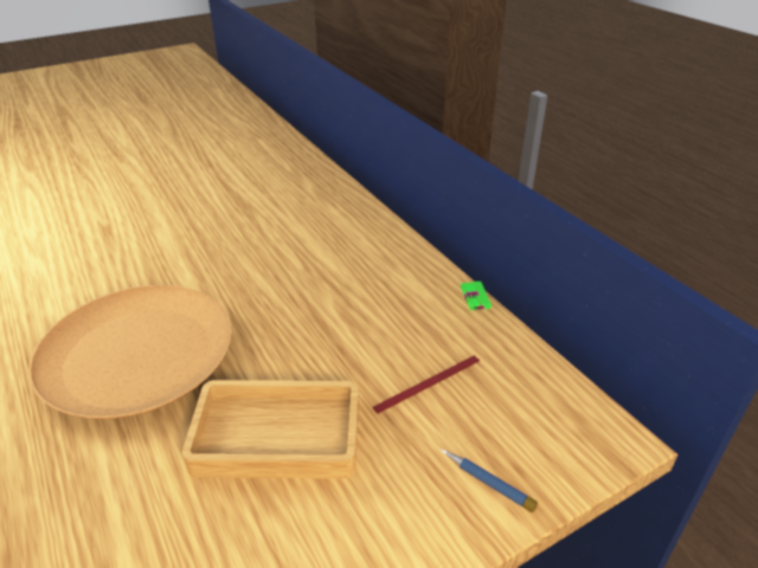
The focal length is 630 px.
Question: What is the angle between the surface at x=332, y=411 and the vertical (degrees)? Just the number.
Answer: 90

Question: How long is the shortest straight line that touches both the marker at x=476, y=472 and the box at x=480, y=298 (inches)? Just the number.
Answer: 9

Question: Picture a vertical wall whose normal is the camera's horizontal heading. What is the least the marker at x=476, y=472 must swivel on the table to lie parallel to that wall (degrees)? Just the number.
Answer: 39

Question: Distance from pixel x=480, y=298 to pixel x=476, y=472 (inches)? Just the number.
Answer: 11

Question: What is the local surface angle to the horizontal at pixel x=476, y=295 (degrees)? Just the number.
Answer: 0

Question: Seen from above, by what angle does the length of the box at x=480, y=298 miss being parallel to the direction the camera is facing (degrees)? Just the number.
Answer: 9

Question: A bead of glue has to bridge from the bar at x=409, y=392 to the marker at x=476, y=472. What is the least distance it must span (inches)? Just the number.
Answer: 3

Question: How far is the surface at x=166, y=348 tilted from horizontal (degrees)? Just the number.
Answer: 0

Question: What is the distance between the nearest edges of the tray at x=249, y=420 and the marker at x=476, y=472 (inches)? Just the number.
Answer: 3

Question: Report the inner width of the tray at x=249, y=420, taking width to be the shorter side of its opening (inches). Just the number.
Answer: 4

